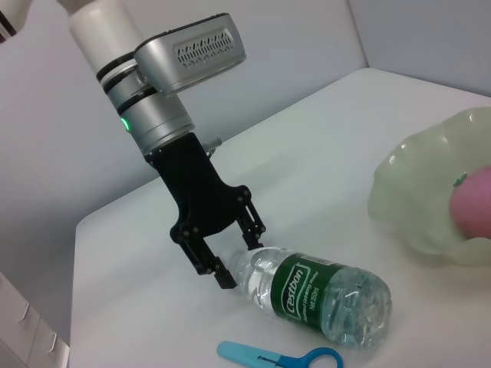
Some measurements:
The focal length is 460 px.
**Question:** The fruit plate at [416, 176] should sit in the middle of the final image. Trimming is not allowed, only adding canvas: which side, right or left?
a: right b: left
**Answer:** a

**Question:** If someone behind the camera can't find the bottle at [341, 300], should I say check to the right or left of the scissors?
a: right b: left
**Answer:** a

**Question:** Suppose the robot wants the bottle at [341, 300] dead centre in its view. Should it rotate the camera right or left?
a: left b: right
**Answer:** b

